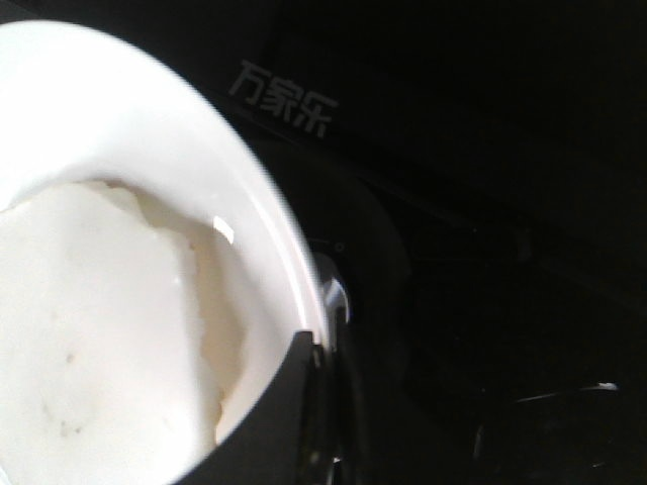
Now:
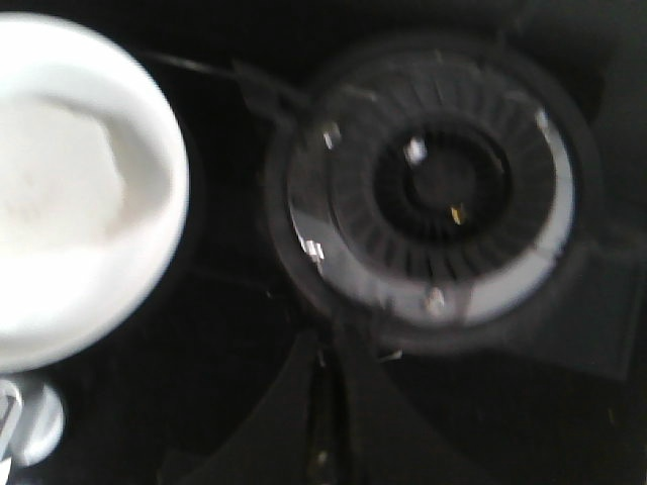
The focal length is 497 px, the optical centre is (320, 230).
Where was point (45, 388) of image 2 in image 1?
[337, 276]
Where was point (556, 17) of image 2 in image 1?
out of view
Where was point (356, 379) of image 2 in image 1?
on the gripper
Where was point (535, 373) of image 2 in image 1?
out of view
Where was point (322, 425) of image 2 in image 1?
on the gripper
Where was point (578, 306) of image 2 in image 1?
out of view
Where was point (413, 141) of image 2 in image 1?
out of view
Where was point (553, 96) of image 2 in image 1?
out of view
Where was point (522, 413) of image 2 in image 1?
out of view
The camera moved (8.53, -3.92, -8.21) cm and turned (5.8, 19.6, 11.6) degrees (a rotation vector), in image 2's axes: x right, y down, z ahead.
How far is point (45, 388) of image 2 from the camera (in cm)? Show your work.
Match in image 1: (337, 276)
Lens distortion: small
Without the rotation = (337, 276) rotated by (-5.8, -19.6, -11.6) degrees = (177, 344)
Parallax in x = 177 - 45 = 132 px
Pixels from centre = 177 - 320 = -143 px
Depth = (focal length · move right - pixels from centre · move ahead) / parallax = (497 · 8.53 - (-143) · (-8.21)) / 132 = (4239.41 - 1174.03) / 132 = 3065.38 / 132 = 23.2 cm
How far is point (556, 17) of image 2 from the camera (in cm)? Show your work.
Match in image 1: out of view, so can't triangulate
Depth by eye ≈ 29.3 cm
